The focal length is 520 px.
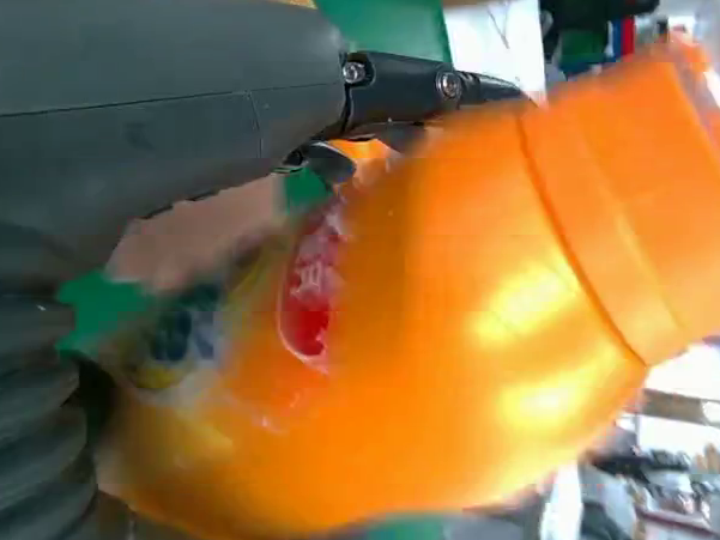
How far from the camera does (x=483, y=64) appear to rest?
79.4 centimetres

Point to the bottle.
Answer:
(480, 322)

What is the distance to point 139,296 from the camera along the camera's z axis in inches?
13.54

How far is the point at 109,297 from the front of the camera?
0.332m

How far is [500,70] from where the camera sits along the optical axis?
2.808 ft
